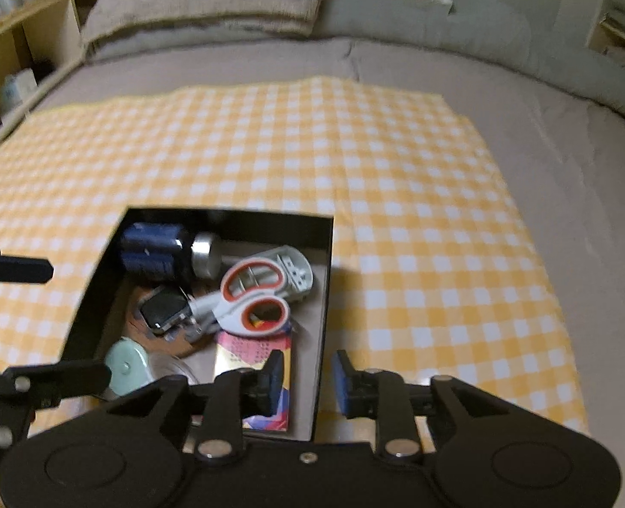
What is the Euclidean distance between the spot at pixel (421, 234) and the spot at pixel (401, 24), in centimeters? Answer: 76.1 centimeters.
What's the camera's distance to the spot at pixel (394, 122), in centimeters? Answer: 48.4 centimeters.
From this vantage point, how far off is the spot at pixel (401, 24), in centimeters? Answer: 72.0 centimeters.
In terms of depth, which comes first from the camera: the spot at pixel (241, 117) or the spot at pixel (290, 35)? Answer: The spot at pixel (241, 117).
